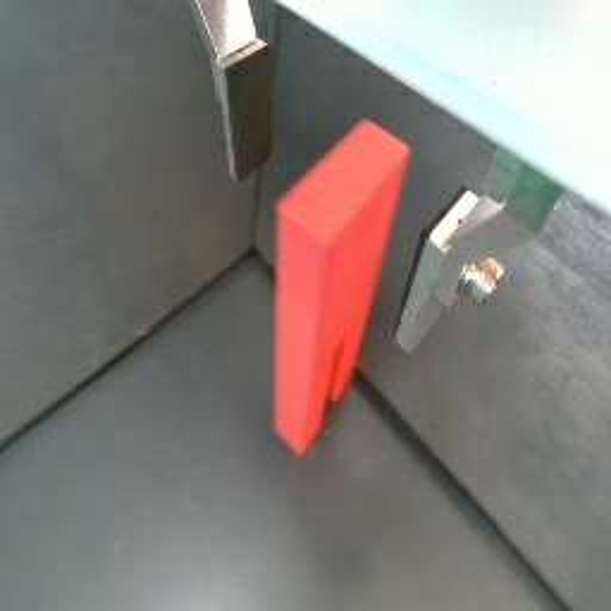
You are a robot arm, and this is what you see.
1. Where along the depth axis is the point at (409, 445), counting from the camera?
26.0cm
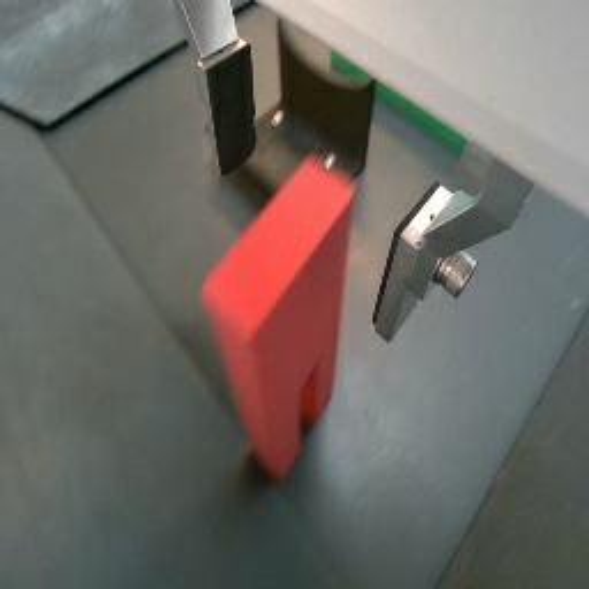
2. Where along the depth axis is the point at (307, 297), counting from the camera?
14.2cm
